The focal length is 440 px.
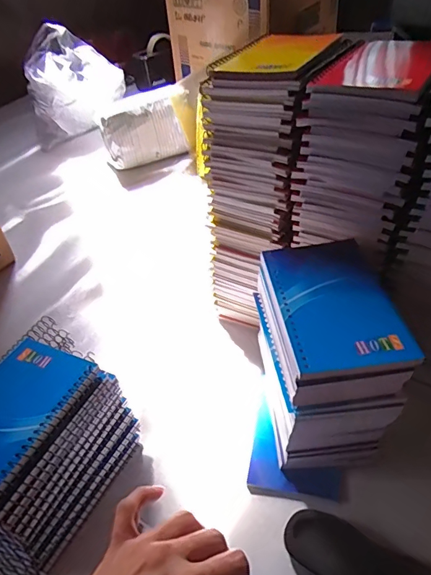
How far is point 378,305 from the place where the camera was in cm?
31.4

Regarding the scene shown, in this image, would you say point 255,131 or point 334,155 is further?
point 255,131

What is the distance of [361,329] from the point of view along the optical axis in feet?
0.988

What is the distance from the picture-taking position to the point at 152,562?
253 mm

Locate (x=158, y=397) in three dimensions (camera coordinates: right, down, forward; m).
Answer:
(-0.078, 0.150, 0.597)

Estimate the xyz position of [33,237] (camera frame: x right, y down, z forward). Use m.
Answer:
(-0.298, -0.081, 0.713)

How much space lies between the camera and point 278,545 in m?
0.354

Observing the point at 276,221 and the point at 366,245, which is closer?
the point at 366,245

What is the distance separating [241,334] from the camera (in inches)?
21.19

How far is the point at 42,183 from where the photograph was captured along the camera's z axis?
2.860 feet

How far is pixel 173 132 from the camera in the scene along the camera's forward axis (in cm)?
82.8

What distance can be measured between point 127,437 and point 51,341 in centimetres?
11.8

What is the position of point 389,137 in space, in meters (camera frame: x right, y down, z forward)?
(0.127, -0.109, 0.318)

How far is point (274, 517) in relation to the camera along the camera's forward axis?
0.370 m

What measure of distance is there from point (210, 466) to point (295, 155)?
42.7cm

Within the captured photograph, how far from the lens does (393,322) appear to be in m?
0.302

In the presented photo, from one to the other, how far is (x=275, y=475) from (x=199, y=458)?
0.222 metres

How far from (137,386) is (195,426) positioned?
0.349ft

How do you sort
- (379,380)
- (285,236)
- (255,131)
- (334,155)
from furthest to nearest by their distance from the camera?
(285,236), (255,131), (334,155), (379,380)

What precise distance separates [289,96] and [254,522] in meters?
0.353

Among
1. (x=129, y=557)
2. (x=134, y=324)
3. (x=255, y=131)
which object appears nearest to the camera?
(x=129, y=557)

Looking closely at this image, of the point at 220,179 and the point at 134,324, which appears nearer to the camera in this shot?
the point at 220,179

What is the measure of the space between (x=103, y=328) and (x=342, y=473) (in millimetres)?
333
